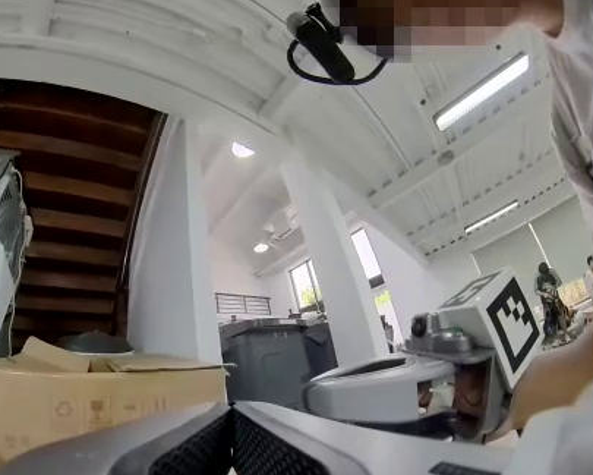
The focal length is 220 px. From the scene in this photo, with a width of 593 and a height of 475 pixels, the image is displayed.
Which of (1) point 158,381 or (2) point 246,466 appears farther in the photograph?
(1) point 158,381

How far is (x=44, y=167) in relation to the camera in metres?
0.98

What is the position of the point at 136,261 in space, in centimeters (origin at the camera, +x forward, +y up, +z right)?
(183.9, -18.7, -159.1)

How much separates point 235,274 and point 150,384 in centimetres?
372.3

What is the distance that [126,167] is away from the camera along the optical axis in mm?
1367

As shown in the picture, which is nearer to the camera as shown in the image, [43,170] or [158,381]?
[158,381]

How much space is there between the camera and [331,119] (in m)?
2.13

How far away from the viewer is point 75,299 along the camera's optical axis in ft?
4.61

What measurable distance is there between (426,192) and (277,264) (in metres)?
2.78

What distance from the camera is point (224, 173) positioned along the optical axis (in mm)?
2380

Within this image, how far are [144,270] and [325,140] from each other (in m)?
2.14

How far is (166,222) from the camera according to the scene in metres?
1.21

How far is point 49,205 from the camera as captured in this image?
3.576 ft

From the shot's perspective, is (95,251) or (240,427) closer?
(240,427)

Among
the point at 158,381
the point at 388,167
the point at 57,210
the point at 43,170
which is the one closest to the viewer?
the point at 158,381

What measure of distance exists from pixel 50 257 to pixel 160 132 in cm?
141.0

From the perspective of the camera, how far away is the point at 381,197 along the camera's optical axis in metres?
3.16

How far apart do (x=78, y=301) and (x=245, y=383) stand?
2.01 meters

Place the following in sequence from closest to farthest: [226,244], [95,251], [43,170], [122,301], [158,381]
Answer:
[158,381], [43,170], [95,251], [122,301], [226,244]

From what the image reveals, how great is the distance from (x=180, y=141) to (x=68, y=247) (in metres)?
1.36

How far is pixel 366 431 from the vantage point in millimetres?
59

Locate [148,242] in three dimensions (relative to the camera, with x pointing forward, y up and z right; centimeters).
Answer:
(154.0, 0.3, -118.5)

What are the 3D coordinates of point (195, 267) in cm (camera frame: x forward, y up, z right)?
(81.1, -11.1, -39.8)
